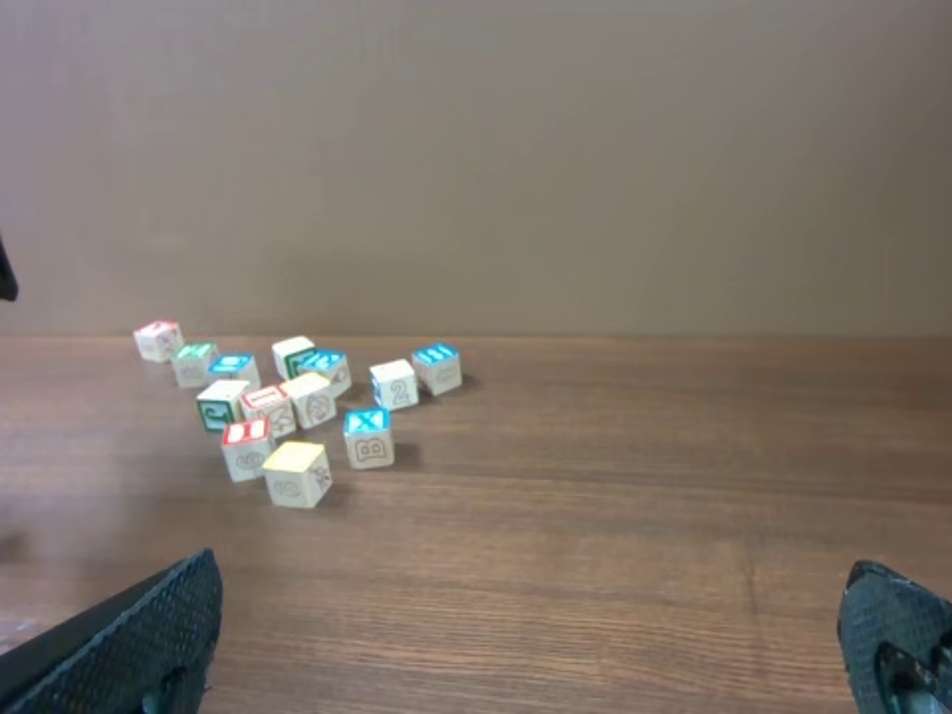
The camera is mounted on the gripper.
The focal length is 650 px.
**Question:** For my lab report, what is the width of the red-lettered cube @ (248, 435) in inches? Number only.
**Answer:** 1.3

